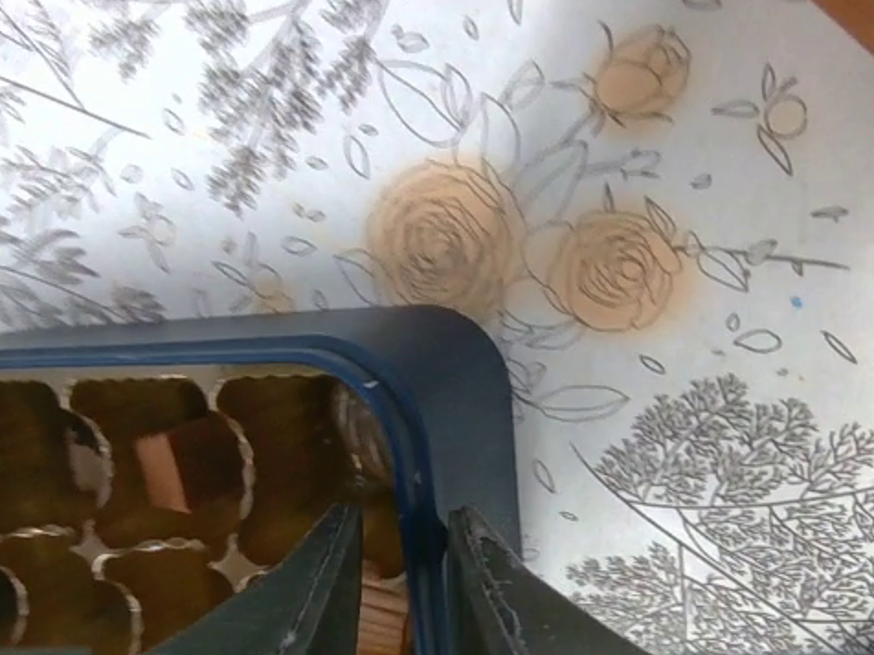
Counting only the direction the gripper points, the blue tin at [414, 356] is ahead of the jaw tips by 2.6 cm.
